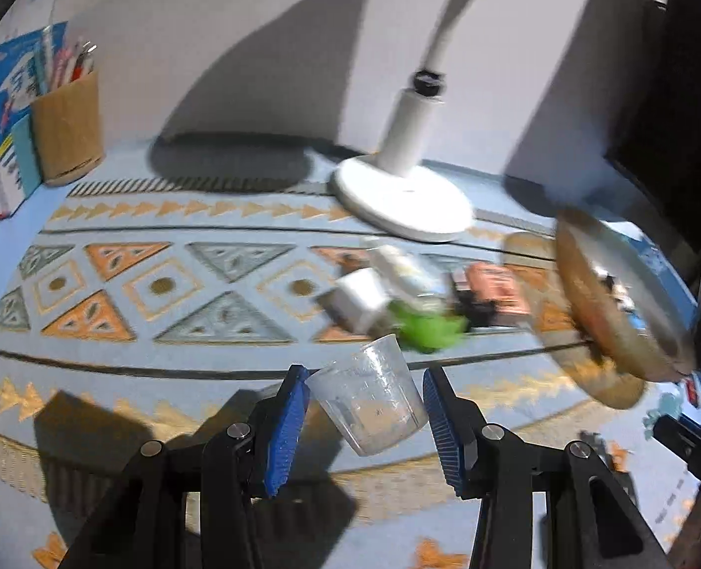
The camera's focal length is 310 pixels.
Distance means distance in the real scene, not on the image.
Measured point to point, pixel 367,534 and pixel 476,207 are 14.9 inches apart.
Measured point to point, pixel 219,141 and pixel 341,520 are 15.5 inches apart.
Measured point to point, pixel 431,479 and pixel 486,289 are 6.0 inches apart.
